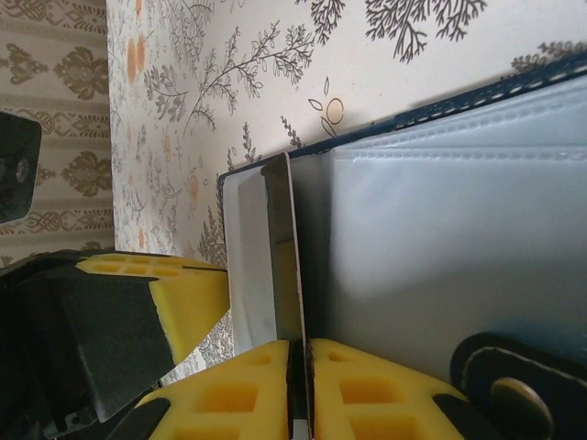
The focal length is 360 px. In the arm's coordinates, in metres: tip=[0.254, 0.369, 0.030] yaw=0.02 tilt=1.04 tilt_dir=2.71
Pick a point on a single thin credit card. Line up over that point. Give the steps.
Single thin credit card: pixel (276, 238)
Spot straight below the gripper: (345, 342)
Error right in the image ≈ -0.015 m
Error up in the image ≈ 0.029 m
Image right, in the arm's axes = (cos(yaw), sin(yaw)) = (cos(0.02), sin(0.02)) = (1.000, 0.020)
Image up, in the arm's axes = (-sin(yaw), cos(yaw)) = (-0.020, 1.000)
Move = error right × image right + error up × image up = -0.015 × (1.000, 0.020) + 0.029 × (-0.020, 1.000) = (-0.016, 0.029) m
New position = tip + move = (0.254, 0.369) + (-0.016, 0.029) = (0.238, 0.398) m
Distance to move = √((-0.016)² + 0.029²) = 0.033 m
Lined up before moving (within 0.02 m)? 0.033 ≥ 0.02, so no
